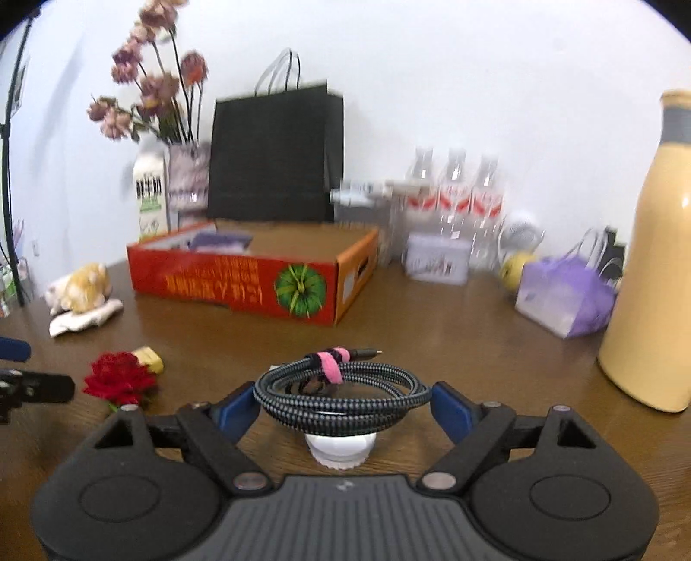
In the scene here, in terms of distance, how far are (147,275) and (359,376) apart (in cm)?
36.8

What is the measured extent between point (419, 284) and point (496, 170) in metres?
0.270

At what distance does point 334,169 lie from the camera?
0.538 m

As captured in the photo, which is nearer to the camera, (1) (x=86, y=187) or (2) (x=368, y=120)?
(2) (x=368, y=120)

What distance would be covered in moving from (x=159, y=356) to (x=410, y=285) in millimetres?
350

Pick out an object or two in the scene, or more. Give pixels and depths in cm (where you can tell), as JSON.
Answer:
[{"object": "coiled cable", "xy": [341, 391]}, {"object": "white bottle cap", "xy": [341, 449], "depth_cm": 16.3}]

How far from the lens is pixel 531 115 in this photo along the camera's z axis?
0.454 metres

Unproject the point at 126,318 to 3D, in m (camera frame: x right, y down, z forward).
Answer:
(-0.270, 0.009, 0.328)

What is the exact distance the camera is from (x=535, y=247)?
1.652ft

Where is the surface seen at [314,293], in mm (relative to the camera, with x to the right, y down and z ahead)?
(-33, -18, 323)

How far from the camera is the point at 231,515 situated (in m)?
0.045

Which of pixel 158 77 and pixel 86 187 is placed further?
pixel 86 187

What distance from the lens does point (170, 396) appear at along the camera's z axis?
0.215 metres

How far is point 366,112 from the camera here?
0.541 metres

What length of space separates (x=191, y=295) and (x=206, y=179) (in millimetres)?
330

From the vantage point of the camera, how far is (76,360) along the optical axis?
237 mm

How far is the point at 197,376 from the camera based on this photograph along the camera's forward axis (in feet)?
0.799

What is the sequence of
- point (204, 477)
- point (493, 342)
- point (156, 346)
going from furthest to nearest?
1. point (493, 342)
2. point (156, 346)
3. point (204, 477)
